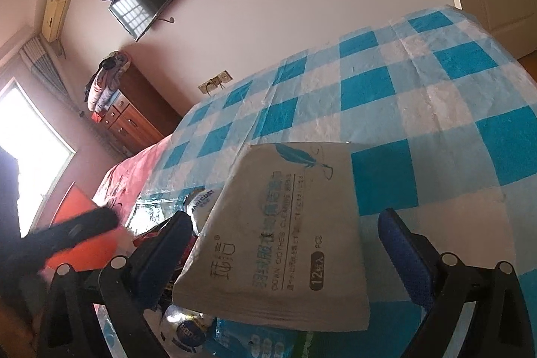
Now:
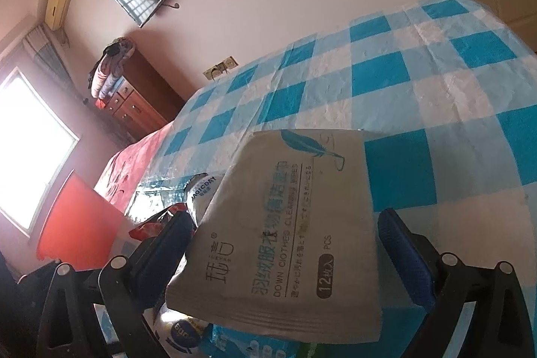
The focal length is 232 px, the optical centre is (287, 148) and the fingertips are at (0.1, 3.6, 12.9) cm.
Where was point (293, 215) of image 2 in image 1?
[287, 218]
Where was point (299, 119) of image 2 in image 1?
[292, 133]
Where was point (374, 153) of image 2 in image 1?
[360, 163]
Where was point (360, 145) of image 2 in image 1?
[347, 156]
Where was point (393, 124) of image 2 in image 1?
[379, 135]
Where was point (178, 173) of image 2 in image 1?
[177, 186]
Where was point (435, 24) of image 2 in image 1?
[420, 37]
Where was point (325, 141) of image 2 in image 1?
[316, 153]
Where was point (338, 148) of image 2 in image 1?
[327, 159]
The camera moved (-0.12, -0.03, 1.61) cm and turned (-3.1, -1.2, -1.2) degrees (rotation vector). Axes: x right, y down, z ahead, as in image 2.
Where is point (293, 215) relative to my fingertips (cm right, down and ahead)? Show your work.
In image 1: (287, 218)
Lens distortion: small
With the camera's turn undone = (287, 218) rotated by (3.1, 1.2, 1.2) degrees = (291, 205)
Disparity in y = 205 - 215 = -10 px
Pixels from centre = 205 - 148 = 57 px
Depth = (focal length * move down - pixels from centre * move ahead) / disparity = (232 * (-0.03) - 57 * 1.61) / (-10) = (-6.96 - 91.77) / (-10) = -98.73 / (-10) = 9.9 cm
Right of the camera ~ 0.2 cm
Down from the camera ~ 3.0 cm
From the fingertips = (right, down, depth) - fingertips = (0.2, 3.0, 9.9) - (0.1, 3.6, 12.9) = (0.1, -0.6, -3.0) cm
Would closing now pinch that exact spot? maybe
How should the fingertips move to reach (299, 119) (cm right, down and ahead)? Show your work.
In image 1: (292, 133)
Lens distortion: small
With the camera's turn undone = (292, 133) rotated by (3.1, 1.2, 1.2) degrees = (297, 120)
Disparity in x = 297 - 299 = -2 px, too small to triangulate
Depth by eye ~ 22.2 cm
Right of the camera = (x - centre x) * depth / focal length = (299 - 287) * 22.2 / 232 = 1.1 cm
Down from the camera = (y - centre y) * depth / focal length = (119 - 148) * 22.2 / 232 = -2.8 cm
From the fingertips = (right, down, depth) - fingertips = (1.1, -2.8, 22.2) - (0.1, 3.6, 12.9) = (1.0, -6.4, 9.3) cm
Would closing now pinch that exact spot? no
